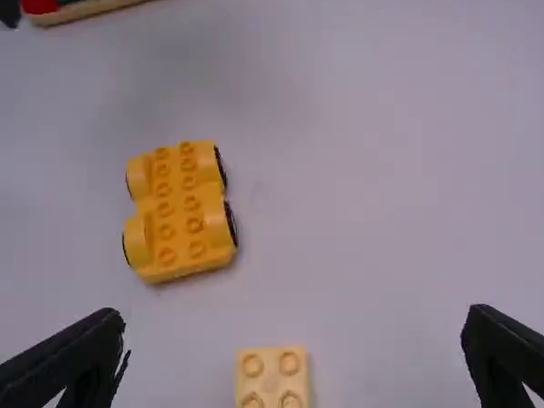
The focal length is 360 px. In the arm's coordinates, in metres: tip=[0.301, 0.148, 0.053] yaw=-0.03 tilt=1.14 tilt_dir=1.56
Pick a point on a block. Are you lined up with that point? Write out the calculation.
Block: at (272, 380)
Where the gripper would land if lowered vertically: (304, 385)
Gap right in the image ~ -0.014 m
Gap up in the image ~ 0.003 m
Image right, in the arm's axes = (cos(yaw), sin(yaw)) = (cos(-0.03), sin(-0.03)) = (1.000, -0.030)
Image up, in the arm's axes = (-sin(yaw), cos(yaw)) = (0.030, 1.000)
Move = gap right * image right + gap up * image up = -0.014 * (1.000, -0.030) + 0.003 * (0.030, 1.000) = (-0.014, 0.003) m
Target = tip + move = (0.301, 0.148) + (-0.014, 0.003) = (0.287, 0.151) m
Length of the move = sqrt((-0.014)**2 + 0.003**2) = 0.014 m
Lined up (within 0.02 m)? 0.014 < 0.02, so yes
